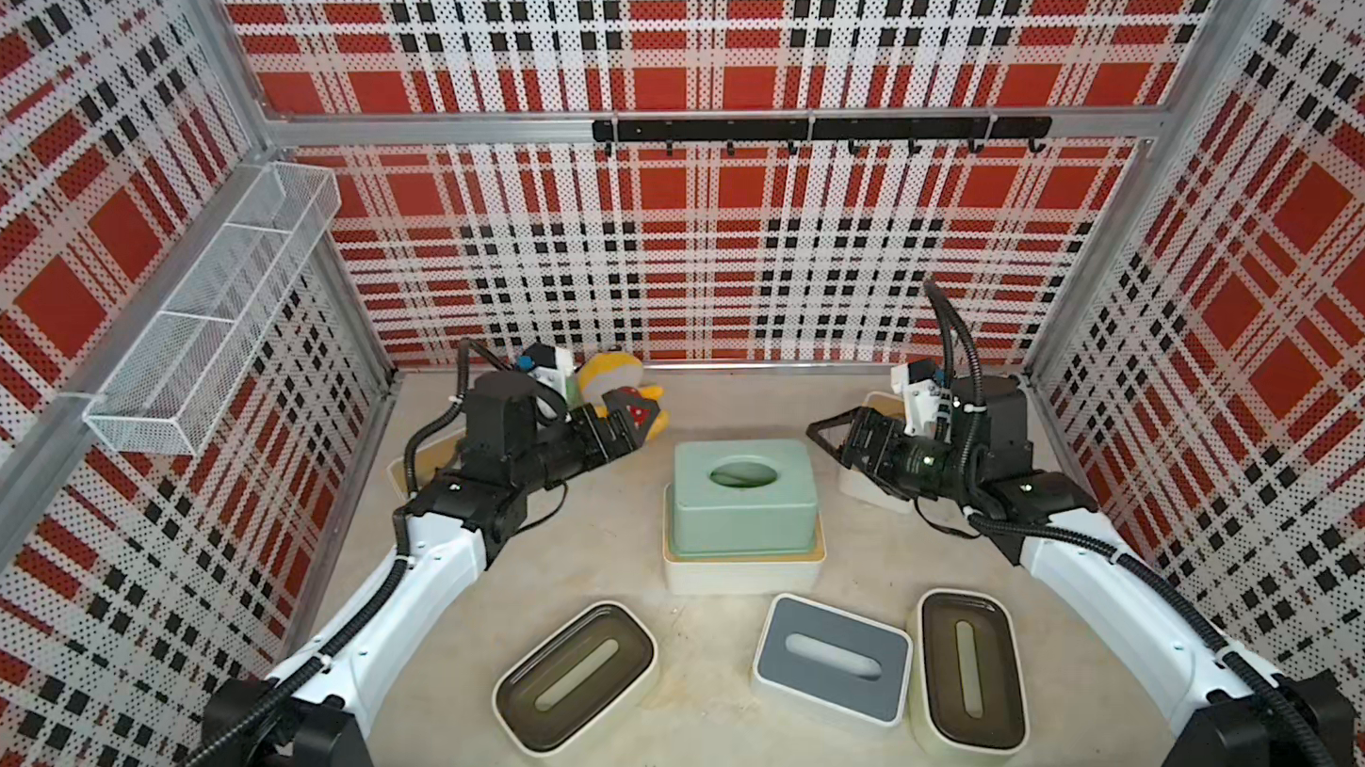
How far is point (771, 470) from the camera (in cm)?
86.8
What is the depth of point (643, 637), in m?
0.847
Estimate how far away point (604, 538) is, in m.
1.003
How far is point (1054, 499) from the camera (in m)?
0.583
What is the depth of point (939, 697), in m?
0.796
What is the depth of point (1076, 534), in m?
0.537
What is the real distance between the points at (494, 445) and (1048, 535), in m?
0.470
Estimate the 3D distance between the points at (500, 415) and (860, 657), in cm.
54.4
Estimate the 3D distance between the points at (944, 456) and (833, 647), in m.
0.308
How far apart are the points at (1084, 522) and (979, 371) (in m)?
0.151
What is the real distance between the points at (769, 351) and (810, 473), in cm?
47.0
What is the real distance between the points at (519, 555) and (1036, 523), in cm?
70.2
